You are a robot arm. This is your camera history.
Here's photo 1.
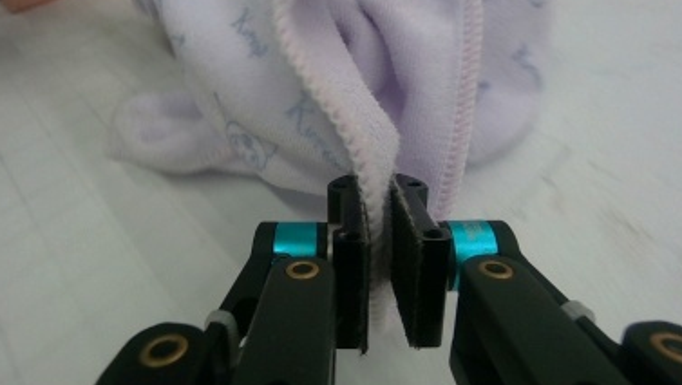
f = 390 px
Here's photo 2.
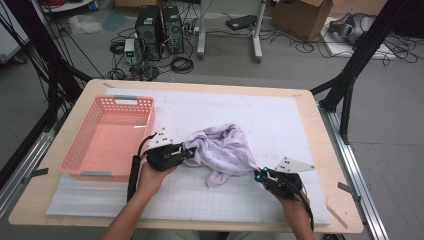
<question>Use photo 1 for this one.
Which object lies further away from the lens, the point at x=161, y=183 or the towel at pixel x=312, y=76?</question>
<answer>point at x=161, y=183</answer>
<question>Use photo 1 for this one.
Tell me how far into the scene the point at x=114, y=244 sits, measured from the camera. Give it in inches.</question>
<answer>6.1</answer>
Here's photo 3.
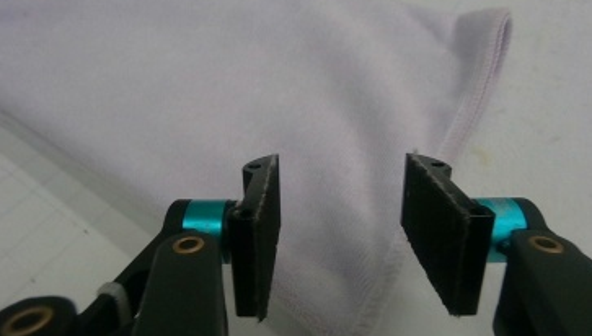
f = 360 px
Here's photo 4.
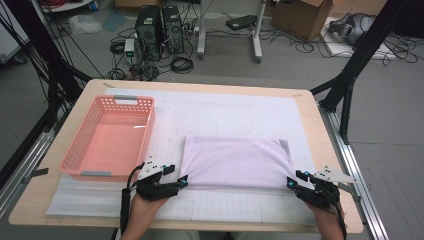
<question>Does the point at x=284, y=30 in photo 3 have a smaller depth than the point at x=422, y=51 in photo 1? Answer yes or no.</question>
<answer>No.</answer>
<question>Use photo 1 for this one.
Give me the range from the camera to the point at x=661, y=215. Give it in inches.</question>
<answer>6.0</answer>
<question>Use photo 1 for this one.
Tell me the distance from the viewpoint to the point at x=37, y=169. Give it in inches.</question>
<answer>7.3</answer>
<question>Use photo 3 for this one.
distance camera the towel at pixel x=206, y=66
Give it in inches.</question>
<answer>8.5</answer>
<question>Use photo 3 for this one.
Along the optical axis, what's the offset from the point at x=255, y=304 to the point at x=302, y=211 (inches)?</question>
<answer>2.9</answer>
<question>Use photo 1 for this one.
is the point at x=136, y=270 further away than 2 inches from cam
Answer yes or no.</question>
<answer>Yes.</answer>
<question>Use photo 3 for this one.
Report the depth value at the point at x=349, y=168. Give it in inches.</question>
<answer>6.2</answer>
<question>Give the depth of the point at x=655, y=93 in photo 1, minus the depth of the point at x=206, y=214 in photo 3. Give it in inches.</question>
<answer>4.6</answer>
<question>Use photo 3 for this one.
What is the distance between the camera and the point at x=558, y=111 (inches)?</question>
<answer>6.6</answer>
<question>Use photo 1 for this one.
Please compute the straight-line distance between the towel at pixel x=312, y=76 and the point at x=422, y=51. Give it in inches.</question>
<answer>1.6</answer>
